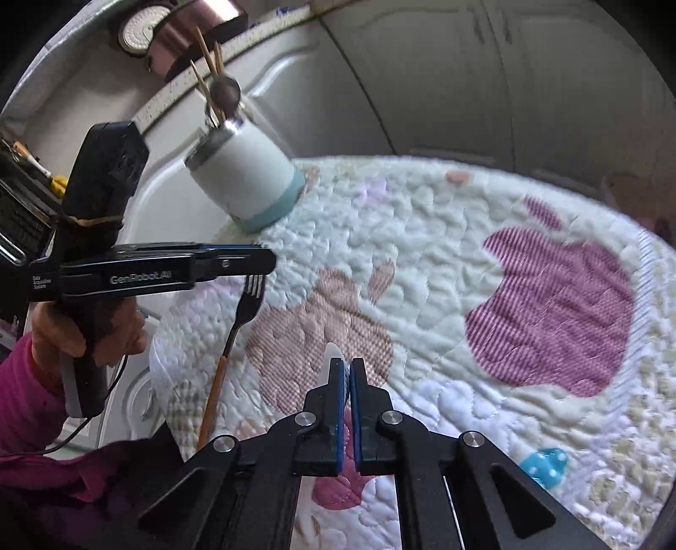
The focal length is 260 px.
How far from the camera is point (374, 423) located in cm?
7.8

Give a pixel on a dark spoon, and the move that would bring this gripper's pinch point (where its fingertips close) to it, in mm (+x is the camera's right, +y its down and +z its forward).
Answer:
(226, 91), offset (-116, -248, 53)

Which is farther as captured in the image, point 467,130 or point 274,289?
point 467,130

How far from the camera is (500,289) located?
0.144 m

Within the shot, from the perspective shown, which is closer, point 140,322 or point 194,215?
point 140,322

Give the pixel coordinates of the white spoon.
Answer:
(329, 352)

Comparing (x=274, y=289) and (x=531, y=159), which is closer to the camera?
(x=274, y=289)

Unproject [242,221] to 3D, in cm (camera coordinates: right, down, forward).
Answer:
(-11.7, -9.5, 28.9)

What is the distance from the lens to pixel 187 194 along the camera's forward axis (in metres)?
0.441

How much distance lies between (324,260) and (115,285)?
0.166m

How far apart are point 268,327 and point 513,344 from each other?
19.0 cm

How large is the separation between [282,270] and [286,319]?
0.053 m

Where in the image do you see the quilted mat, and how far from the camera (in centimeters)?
[423, 271], 17.8 centimeters

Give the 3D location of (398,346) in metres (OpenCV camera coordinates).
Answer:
(0.037, 0.030, 0.162)

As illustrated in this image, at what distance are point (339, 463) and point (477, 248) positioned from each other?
162 mm

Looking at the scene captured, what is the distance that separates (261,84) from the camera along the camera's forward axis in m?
0.436

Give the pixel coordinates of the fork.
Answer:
(243,322)

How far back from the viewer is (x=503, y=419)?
0.370ft

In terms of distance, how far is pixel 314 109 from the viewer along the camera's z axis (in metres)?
0.570

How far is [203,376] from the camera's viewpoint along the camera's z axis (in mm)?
239

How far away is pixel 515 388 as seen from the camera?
118mm
